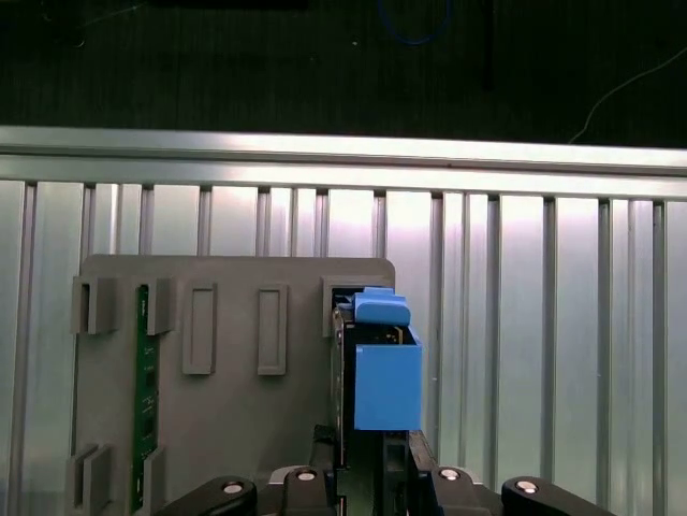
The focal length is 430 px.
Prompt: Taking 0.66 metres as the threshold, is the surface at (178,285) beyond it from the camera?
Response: No.

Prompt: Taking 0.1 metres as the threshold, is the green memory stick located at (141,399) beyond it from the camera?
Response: Yes.

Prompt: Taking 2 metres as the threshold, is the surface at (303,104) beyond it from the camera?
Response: No.

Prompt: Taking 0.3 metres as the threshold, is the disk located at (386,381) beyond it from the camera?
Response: No.

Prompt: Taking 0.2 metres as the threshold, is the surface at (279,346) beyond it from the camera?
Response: Yes.

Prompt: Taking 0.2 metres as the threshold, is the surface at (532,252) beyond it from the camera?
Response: Yes.

